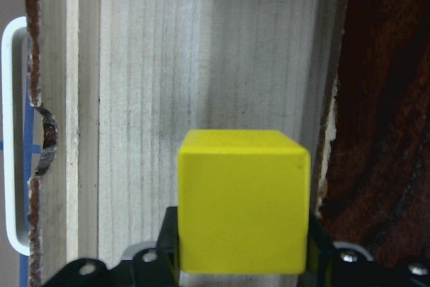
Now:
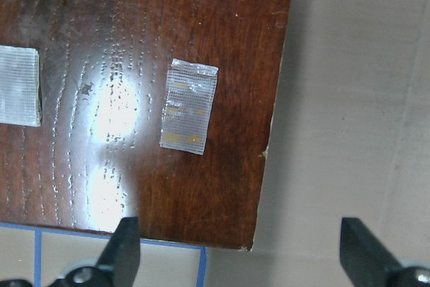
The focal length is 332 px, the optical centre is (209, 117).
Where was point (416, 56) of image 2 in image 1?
out of view
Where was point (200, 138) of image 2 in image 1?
out of view
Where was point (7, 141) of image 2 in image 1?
out of view
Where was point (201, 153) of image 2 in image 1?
out of view
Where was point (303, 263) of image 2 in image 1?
out of view
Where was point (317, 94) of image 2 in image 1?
out of view
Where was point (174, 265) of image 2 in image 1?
out of view
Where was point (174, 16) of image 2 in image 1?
out of view
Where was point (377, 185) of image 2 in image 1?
out of view
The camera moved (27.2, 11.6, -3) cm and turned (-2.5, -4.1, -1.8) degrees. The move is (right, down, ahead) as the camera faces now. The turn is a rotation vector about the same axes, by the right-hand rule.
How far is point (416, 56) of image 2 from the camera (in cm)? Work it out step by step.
In image 1: out of view, so can't triangulate
Depth by eye ≈ 41.3 cm
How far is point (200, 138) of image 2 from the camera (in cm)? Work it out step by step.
In image 1: out of view, so can't triangulate
Depth by eye ≈ 23.7 cm
